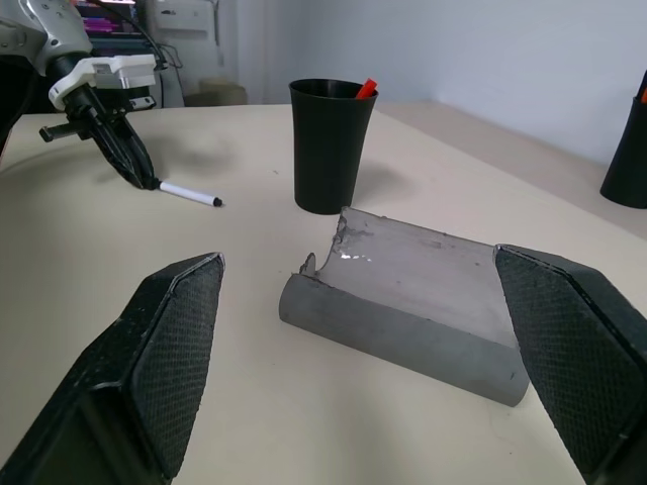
* **the spot at <66, 100> range from camera:** 37.3 cm
* **the spot at <160, 437> range from camera:** 6.5 cm
* **the spot at <136, 57> range from camera:** 36.0 cm
* **the spot at <382, 231> range from camera:** 31.3 cm
* **the pen holder at <627, 152> range from camera:** 46.2 cm
* **the spot at <497, 429> range from camera:** 20.7 cm
